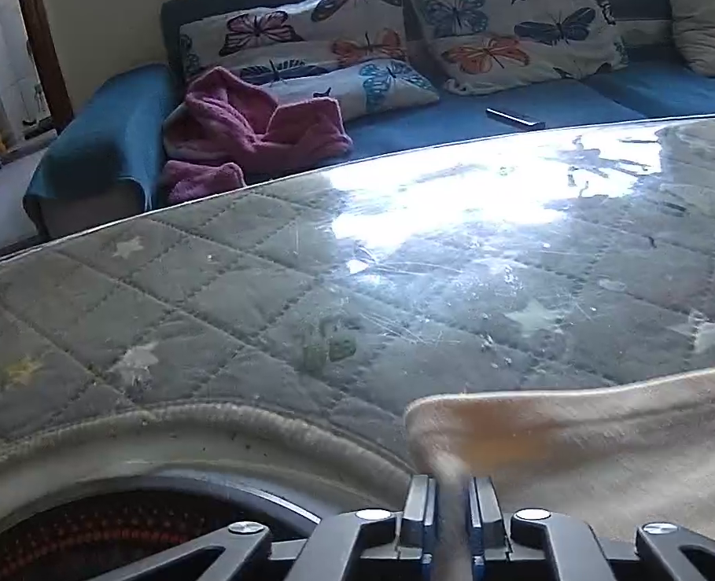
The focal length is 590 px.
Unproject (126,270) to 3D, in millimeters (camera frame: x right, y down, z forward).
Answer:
(-138, -14, 328)

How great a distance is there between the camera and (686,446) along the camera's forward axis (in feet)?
0.536

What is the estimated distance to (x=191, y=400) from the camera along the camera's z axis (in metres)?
0.232

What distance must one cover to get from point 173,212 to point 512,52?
1.372 m

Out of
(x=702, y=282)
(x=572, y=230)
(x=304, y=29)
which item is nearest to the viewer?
(x=702, y=282)

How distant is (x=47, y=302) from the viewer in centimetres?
31.9

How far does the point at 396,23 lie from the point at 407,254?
1.398 m

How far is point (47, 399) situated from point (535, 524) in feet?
0.778

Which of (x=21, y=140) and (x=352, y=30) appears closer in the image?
(x=352, y=30)

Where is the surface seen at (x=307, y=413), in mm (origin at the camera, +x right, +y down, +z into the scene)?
(-19, 46, 216)

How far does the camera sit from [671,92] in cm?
136.6

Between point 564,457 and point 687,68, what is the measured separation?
5.997 ft

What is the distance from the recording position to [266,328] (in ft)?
0.857

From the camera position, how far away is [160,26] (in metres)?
1.561

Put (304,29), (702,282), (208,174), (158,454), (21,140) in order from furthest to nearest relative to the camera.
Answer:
(21,140), (304,29), (208,174), (702,282), (158,454)

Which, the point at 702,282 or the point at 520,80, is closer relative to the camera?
the point at 702,282

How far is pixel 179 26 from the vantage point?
1.487 meters

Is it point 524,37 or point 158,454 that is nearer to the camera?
point 158,454

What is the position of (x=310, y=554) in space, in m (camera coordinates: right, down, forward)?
(-0.009, 0.042, 0.088)

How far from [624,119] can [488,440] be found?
4.281ft

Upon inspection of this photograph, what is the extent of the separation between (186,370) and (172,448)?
0.137ft

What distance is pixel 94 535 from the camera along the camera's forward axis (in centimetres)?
18.6

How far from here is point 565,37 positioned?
1.503 metres
